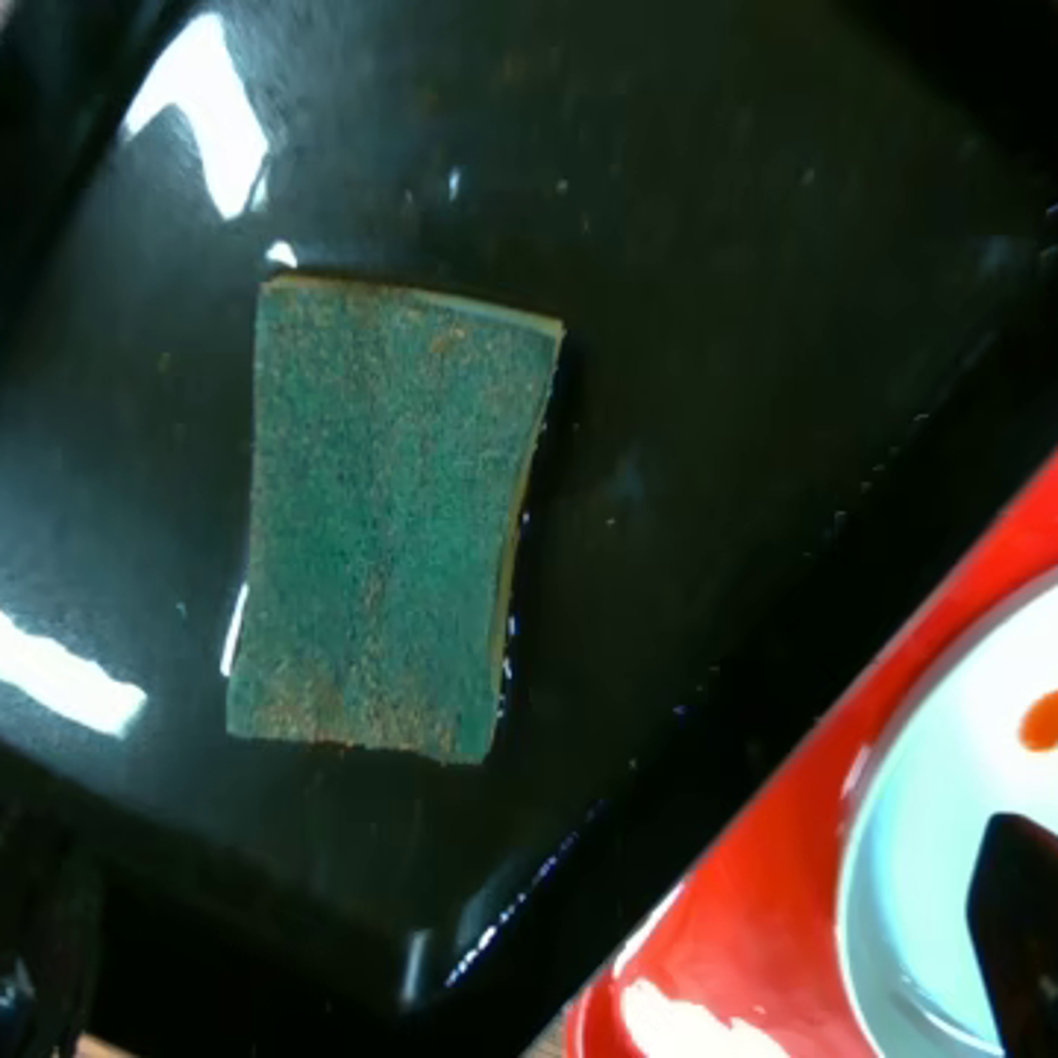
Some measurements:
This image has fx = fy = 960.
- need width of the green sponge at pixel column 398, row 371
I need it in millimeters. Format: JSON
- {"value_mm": 51}
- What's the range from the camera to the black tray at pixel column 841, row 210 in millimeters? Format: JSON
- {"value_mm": 197}
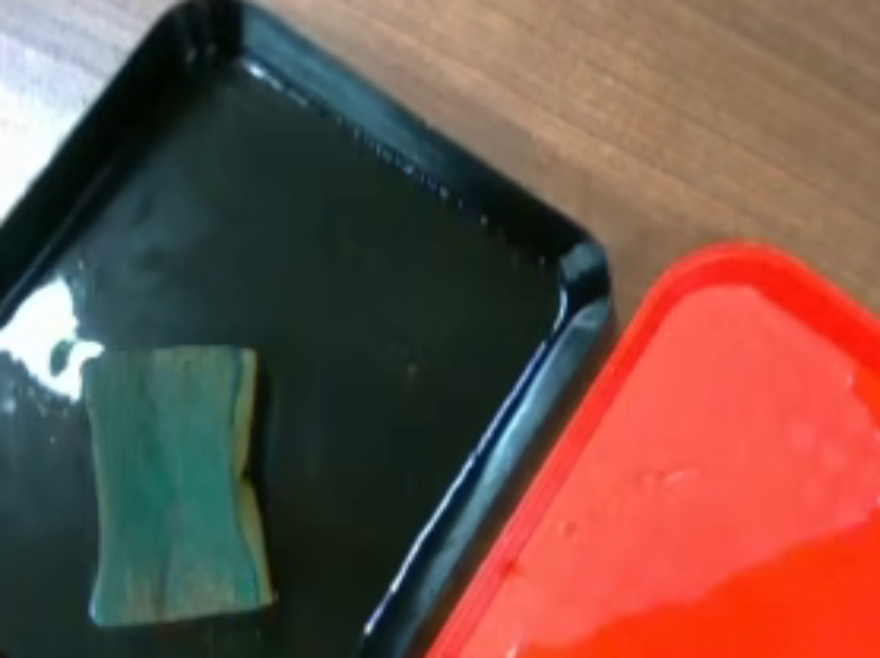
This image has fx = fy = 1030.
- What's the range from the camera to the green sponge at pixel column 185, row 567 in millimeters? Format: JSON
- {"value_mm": 341}
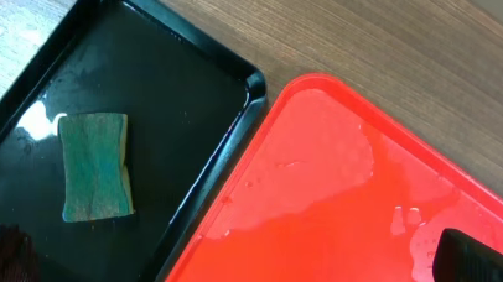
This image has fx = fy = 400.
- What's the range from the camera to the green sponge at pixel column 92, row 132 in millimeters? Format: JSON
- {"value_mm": 345}
